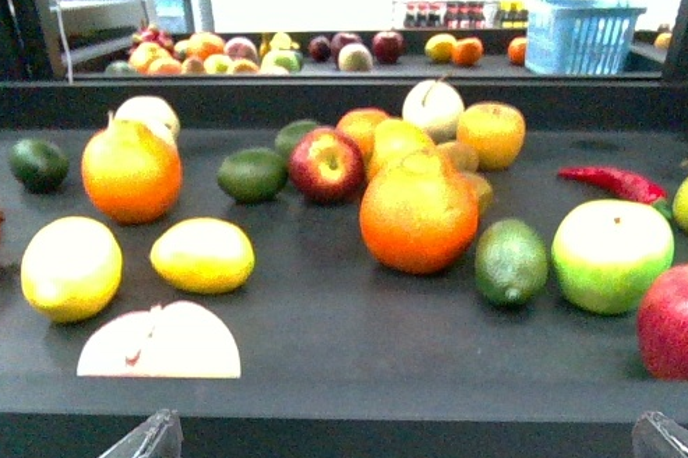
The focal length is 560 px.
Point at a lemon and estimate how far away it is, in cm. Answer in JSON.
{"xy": [200, 254], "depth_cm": 42.7}
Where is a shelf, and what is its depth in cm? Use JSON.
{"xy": [371, 337], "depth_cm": 40.3}
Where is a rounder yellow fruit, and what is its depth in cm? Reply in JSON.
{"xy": [71, 266], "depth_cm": 39.0}
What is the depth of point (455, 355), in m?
0.382
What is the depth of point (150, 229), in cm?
56.3
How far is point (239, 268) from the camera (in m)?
0.440
